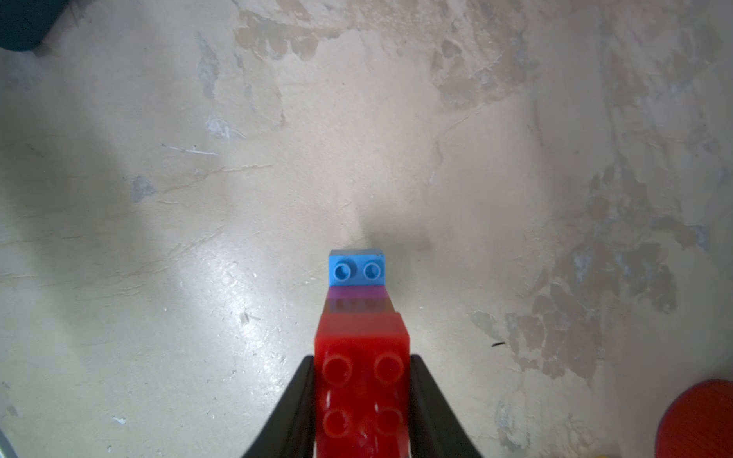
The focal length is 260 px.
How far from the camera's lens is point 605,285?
0.222 metres

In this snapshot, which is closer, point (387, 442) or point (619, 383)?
point (387, 442)

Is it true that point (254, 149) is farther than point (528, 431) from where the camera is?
No

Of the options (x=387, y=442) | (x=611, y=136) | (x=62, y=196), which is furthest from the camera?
(x=611, y=136)

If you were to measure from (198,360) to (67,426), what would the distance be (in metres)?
0.109

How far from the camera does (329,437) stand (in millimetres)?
84

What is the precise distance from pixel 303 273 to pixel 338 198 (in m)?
0.061

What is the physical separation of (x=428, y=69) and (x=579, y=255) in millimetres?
185

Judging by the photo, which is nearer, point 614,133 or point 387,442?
point 387,442

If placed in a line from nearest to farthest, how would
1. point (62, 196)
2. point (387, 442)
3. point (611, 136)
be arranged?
point (387, 442)
point (62, 196)
point (611, 136)

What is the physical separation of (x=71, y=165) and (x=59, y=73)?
60 mm

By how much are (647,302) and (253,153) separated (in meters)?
0.340

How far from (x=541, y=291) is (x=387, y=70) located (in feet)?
0.674

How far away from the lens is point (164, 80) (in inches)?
7.33

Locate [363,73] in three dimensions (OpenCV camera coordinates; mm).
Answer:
(-2, -109, 196)

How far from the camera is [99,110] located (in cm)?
18.5

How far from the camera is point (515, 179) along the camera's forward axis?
0.211m

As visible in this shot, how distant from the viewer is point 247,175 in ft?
0.643

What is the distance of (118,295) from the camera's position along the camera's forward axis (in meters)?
0.196

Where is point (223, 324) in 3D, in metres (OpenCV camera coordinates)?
(-0.111, 0.069, 0.204)

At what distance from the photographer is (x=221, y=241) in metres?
0.199

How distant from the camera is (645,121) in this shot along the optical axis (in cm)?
21.5

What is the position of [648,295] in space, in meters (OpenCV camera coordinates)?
(0.237, 0.052, 0.225)
